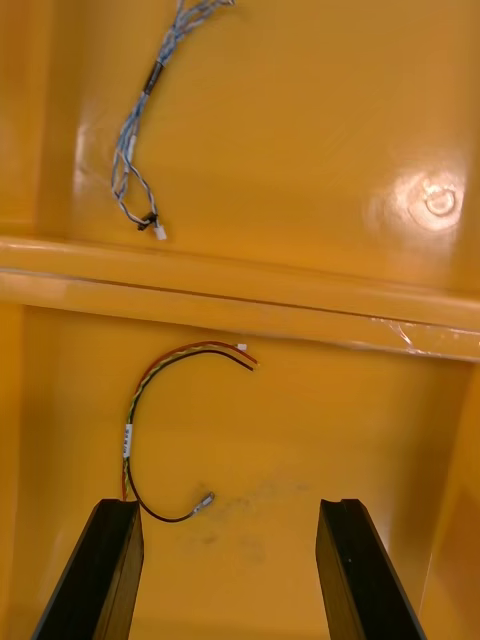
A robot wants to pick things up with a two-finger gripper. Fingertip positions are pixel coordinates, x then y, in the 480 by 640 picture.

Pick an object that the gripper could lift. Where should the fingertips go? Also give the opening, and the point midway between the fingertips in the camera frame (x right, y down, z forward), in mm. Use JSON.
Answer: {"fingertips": [[146, 259], [161, 189]], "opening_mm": 44, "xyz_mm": [-48, -59, 247]}

